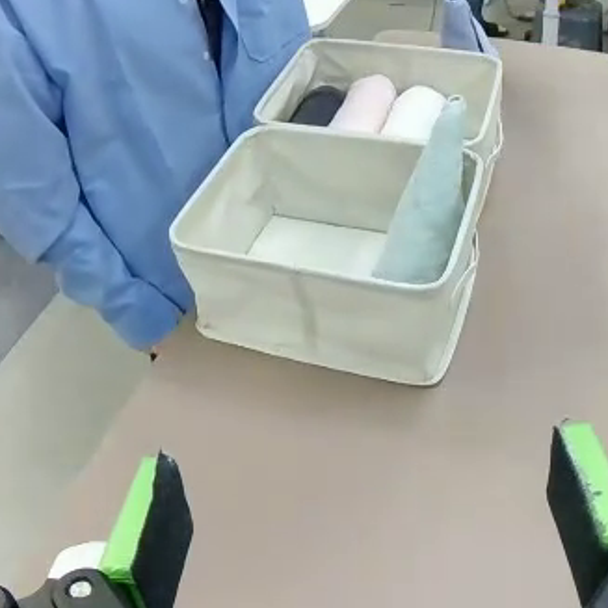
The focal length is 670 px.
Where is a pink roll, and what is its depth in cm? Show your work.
Position in the image: (369, 99)
Edges: (347, 96), (388, 118)
Apparent span = sqrt((388 - 347)^2 + (118 - 96)^2) = 47 px
Real span: about 6.3 cm
Distance = focal length * real span / apparent span = 670 * 6.3 / 47 = 89.8 cm
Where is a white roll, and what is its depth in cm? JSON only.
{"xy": [411, 108], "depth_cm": 86.9}
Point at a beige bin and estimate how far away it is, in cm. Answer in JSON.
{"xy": [279, 238], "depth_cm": 83.3}
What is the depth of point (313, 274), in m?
0.598
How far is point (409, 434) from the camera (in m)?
0.622
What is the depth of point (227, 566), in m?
0.547
